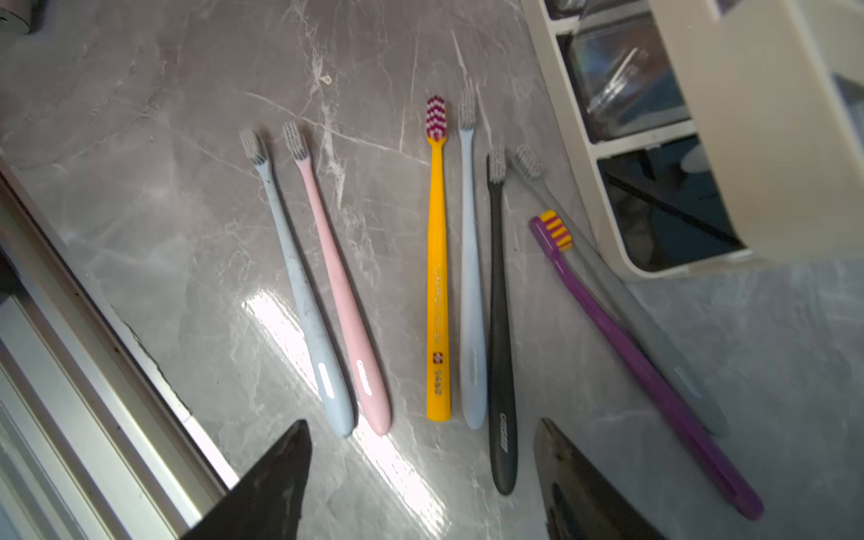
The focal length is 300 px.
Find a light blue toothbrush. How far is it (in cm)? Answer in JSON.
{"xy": [322, 355], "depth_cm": 17.8}
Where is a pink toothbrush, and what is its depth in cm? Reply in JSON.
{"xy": [361, 357], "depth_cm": 17.6}
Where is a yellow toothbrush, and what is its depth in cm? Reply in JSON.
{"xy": [436, 115], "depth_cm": 18.1}
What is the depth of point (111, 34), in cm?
22.1
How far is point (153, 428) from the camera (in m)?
0.188
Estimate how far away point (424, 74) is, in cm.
20.3
